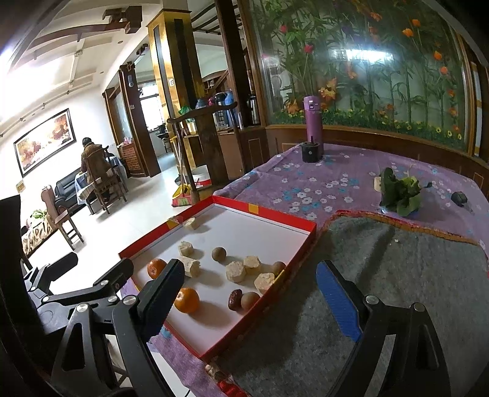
**Scanning the image column by column from right to left, which do you reach first, the pale chunk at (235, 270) or the purple bottle at (311, 102)?
A. the pale chunk
B. the purple bottle**
B.

**If a text caption were centered exactly between the purple bottle at (311, 102) and the pale chunk, on which side of the caption would the purple bottle at (311, 102) be: right or left?
A. right
B. left**
A.

**When painting this scene from back to front, would the purple bottle at (311, 102) be painted before the pale chunk?
A. no
B. yes**
B.

